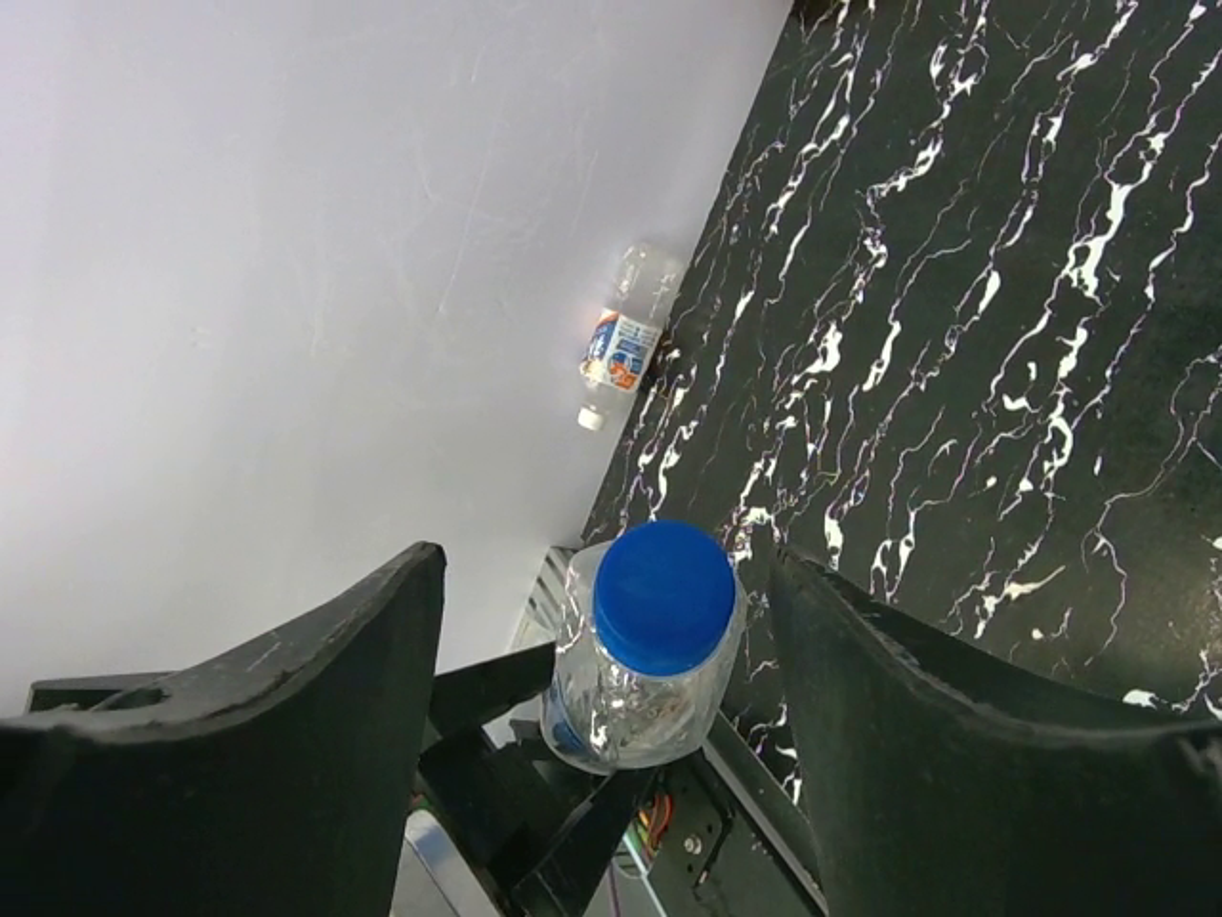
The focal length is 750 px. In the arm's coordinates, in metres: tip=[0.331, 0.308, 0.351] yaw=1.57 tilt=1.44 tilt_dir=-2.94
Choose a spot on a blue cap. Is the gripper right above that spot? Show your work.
Blue cap: pixel (663, 583)
Spot straight below the gripper: (656, 573)
Gap right in the image ~ 0.000 m
Gap up in the image ~ -0.003 m
Image right, in the arm's axes = (cos(yaw), sin(yaw)) = (cos(1.57), sin(1.57)) = (0.001, 1.000)
Image up, in the arm's axes = (-sin(yaw), cos(yaw)) = (-1.000, 0.001)
Move = gap right * image right + gap up * image up = 0.000 * (0.001, 1.000) + (-0.003) * (-1.000, 0.001) = (0.003, 0.000) m
Target = tip + move = (0.331, 0.308) + (0.003, 0.000) = (0.334, 0.308) m
Length of the move = sqrt(0.003**2 + 0.000**2) = 0.003 m
Lined up (within 0.02 m)? 0.003 < 0.02, so yes
